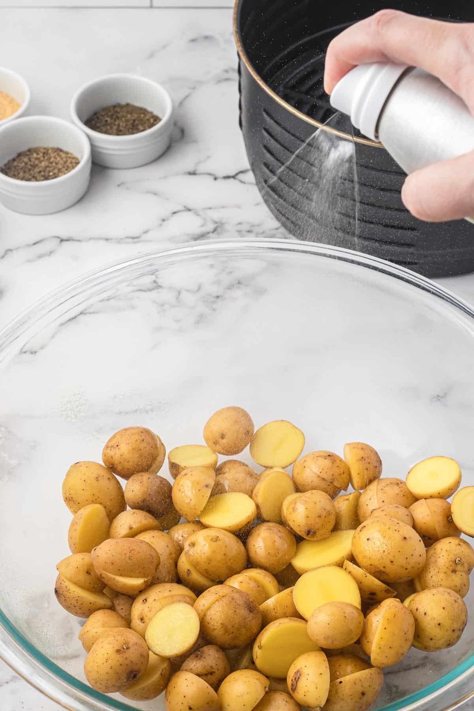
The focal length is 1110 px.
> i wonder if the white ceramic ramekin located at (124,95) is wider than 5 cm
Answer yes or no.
Yes.
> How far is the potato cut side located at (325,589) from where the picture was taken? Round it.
Seen from the camera, the potato cut side located at (325,589) lies at a depth of 57 cm.
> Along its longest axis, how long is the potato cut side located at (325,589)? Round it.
Judging from the image, the potato cut side located at (325,589) is about 3 cm long.
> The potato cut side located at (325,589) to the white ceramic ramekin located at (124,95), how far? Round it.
The potato cut side located at (325,589) and the white ceramic ramekin located at (124,95) are 43 cm apart.
